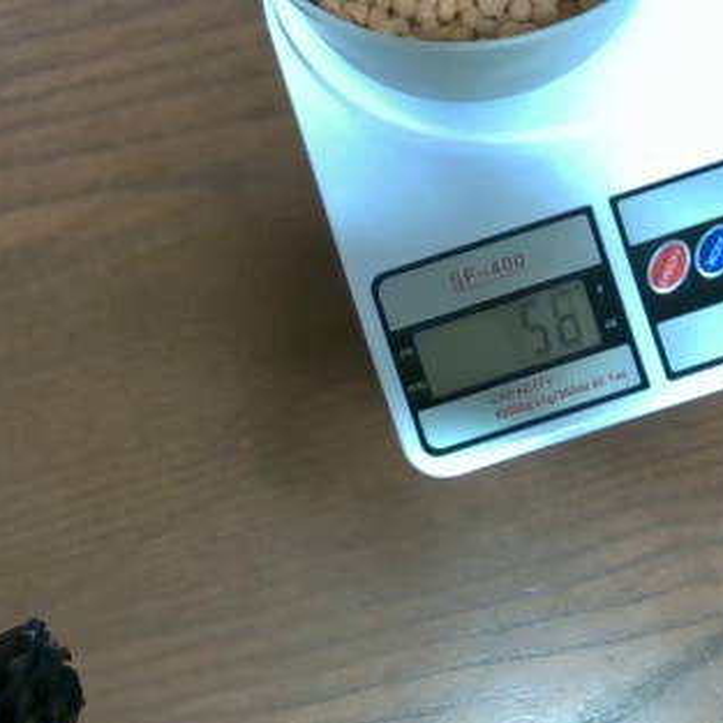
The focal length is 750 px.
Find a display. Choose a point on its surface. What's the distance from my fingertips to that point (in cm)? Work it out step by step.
Where the fingertips would meet: pixel (419, 683), depth ≈ 9.5 cm
Display: pixel (530, 331), depth ≈ 21.7 cm
Forward = object depth - fingertip depth = 21.7 - 9.5 = 12.2 cm
Right of the fingertips ≈ 3.1 cm
Down from the fingertips ≈ -5.9 cm
Straight-line distance = √(forward² + right² + down²) = √(12.2² + 3.1² + (-5.9)²) = 13.9 cm
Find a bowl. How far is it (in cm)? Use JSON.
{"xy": [453, 70], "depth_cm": 18.5}
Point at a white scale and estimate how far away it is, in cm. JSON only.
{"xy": [613, 234], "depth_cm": 21.6}
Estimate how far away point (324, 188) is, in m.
0.22
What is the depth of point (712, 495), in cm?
22.6
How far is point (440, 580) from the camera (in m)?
0.23
